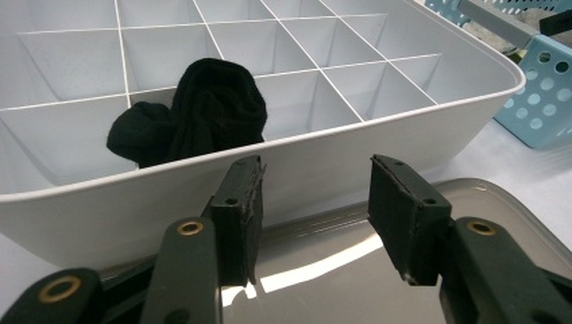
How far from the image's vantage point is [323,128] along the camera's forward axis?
21.6 cm

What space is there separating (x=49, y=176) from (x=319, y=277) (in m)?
0.170

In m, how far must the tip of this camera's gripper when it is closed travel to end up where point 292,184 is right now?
0.045

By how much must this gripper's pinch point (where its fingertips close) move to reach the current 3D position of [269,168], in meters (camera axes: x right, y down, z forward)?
(-0.018, 0.001, 0.021)

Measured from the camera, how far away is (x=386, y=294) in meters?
0.162

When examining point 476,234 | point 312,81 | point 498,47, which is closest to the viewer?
point 476,234

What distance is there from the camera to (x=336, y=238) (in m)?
0.181

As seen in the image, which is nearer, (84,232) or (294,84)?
(84,232)

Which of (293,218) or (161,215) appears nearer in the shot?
(161,215)

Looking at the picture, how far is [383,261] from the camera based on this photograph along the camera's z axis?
0.574ft

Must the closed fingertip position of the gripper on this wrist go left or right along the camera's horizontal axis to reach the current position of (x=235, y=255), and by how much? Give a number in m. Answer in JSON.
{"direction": "left", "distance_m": 0.023}

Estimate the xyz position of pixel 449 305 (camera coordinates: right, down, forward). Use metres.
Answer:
(0.038, 0.033, 0.067)

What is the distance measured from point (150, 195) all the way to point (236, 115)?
0.176 feet

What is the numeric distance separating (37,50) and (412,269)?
0.255m

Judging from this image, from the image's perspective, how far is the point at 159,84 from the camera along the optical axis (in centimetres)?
24.6

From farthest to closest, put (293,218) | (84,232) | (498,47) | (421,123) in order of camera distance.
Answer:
1. (498,47)
2. (293,218)
3. (421,123)
4. (84,232)

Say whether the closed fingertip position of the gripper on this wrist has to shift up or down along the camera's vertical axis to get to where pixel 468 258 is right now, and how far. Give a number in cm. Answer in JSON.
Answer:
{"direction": "down", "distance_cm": 1.7}

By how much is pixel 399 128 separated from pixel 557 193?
7.21 inches

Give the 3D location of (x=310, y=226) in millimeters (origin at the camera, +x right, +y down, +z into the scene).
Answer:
(15, 40, 183)

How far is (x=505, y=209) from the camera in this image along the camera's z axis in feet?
0.687

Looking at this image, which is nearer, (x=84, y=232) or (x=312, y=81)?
(x=84, y=232)

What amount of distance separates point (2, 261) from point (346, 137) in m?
0.186

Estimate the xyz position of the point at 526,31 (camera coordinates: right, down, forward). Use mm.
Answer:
(195, -106, 236)

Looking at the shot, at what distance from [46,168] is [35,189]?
19 millimetres

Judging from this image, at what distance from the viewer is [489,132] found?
276mm

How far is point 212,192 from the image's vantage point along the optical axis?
125 millimetres

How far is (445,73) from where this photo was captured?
248 millimetres
